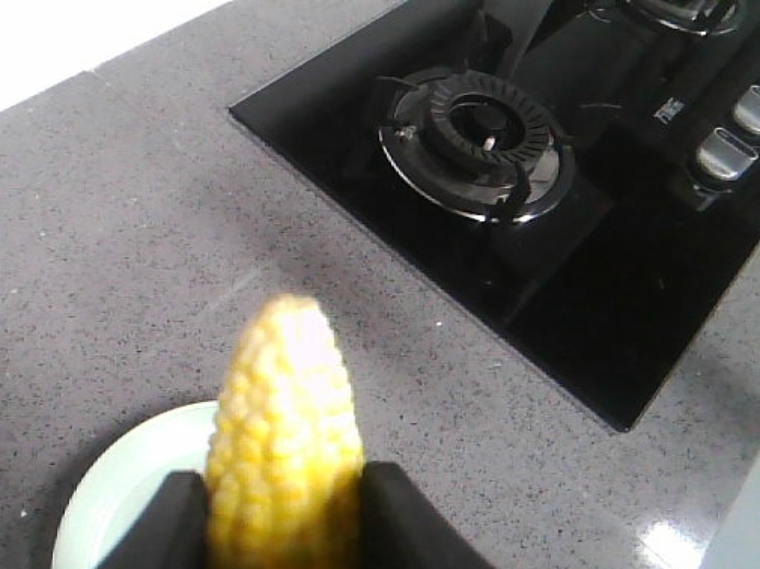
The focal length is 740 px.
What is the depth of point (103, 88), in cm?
64.7
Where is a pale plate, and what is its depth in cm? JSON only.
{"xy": [115, 489], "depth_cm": 43.7}
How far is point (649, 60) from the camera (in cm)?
79.5
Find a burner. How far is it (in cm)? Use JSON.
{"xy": [464, 136], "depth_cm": 63.0}
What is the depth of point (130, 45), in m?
0.680
